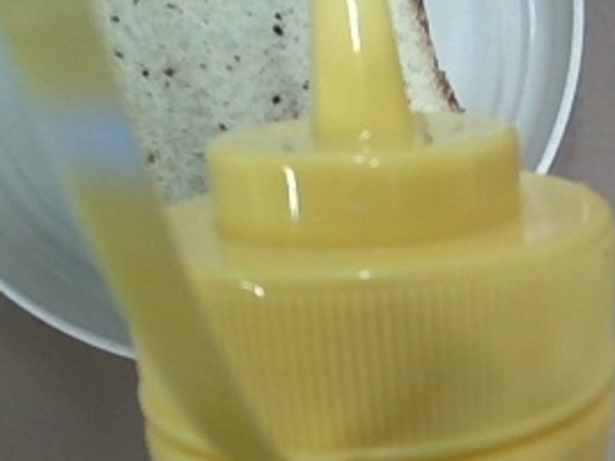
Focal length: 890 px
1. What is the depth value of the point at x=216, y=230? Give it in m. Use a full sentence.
Measured from the camera, the point at x=216, y=230 is 0.092 m away.
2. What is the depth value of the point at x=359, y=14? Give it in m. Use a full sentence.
Measured from the camera, the point at x=359, y=14 is 0.093 m away.
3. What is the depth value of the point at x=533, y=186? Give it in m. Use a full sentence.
Measured from the camera, the point at x=533, y=186 is 0.241 m away.
